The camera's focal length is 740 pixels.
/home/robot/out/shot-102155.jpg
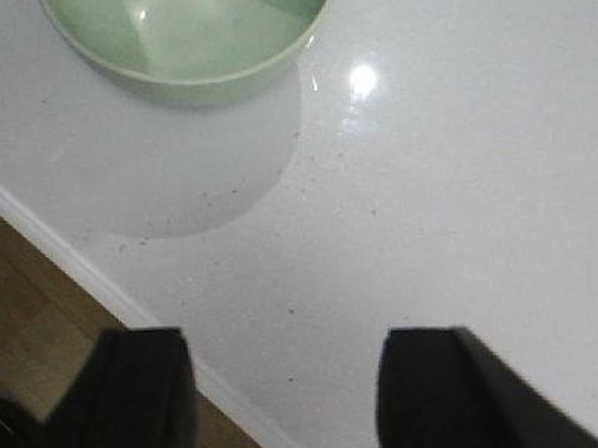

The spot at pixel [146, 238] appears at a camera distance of 33.3 centimetres.
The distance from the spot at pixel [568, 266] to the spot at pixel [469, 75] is 10.7 centimetres.
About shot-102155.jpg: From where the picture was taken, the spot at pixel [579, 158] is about 36.8 centimetres away.
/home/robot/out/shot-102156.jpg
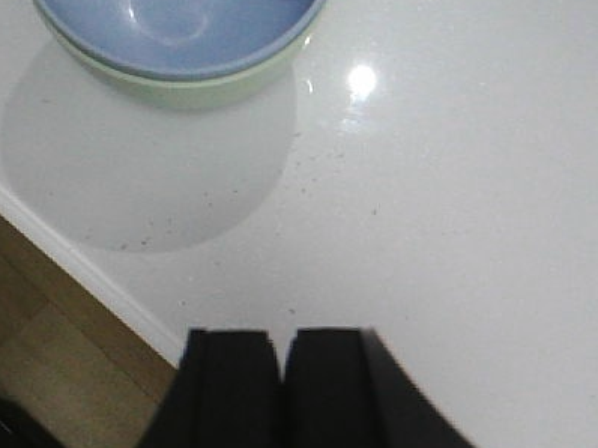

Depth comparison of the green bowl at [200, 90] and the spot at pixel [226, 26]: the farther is the spot at pixel [226, 26].
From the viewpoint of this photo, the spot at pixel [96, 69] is 30.6 centimetres away.
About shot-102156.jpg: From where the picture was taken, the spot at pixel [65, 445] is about 101.7 centimetres away.
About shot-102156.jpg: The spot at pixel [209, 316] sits 32.2 centimetres from the camera.
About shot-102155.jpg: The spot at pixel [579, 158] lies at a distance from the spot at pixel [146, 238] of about 21.2 centimetres.
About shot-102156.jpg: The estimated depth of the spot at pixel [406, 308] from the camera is 33.2 centimetres.
